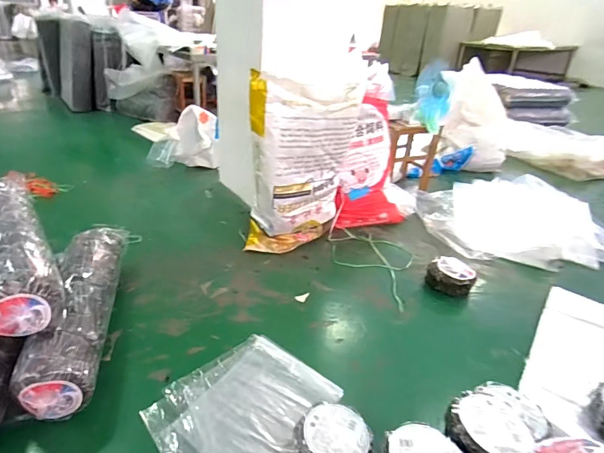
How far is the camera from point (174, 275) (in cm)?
151.9

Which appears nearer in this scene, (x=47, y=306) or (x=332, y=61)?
(x=47, y=306)

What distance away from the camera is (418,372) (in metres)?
1.271

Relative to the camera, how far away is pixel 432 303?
4.813 feet

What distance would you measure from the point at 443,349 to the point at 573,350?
44.5 cm

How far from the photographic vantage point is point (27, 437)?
0.913 metres

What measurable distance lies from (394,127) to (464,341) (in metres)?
1.254

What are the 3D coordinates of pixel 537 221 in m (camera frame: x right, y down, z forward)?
(1.202, -0.029, 2.086)

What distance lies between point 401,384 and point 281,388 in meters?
0.408

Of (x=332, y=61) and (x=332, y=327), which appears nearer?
(x=332, y=327)

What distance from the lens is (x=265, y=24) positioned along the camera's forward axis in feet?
5.583

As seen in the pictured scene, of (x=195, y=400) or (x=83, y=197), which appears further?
(x=83, y=197)

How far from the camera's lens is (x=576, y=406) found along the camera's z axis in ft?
3.888

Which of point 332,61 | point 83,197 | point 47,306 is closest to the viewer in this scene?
point 47,306

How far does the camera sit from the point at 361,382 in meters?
1.264

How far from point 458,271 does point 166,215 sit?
143.0 cm

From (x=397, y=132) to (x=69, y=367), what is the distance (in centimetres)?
186.9

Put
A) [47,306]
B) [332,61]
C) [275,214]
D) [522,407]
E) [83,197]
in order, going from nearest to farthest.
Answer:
[47,306], [522,407], [275,214], [332,61], [83,197]

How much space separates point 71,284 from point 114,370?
0.293 meters

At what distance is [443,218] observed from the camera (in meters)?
2.152

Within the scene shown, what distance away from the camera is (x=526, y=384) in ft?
4.057

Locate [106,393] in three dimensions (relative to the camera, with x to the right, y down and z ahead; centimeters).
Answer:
(-53.9, 45.8, 103.0)

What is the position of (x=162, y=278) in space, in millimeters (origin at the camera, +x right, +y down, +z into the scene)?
(-552, 205, 1497)
